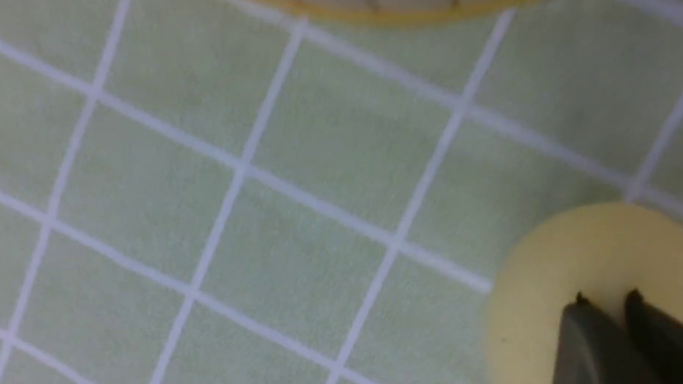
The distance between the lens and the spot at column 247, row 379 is 0.198 m.
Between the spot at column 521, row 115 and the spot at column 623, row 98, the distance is 0.025 m.
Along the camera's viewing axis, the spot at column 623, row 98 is 0.169 m out.
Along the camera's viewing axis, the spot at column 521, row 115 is 0.174 m out.
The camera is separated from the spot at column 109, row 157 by 0.196 m.
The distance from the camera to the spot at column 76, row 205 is 0.200 m.
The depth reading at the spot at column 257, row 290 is 0.194 m.
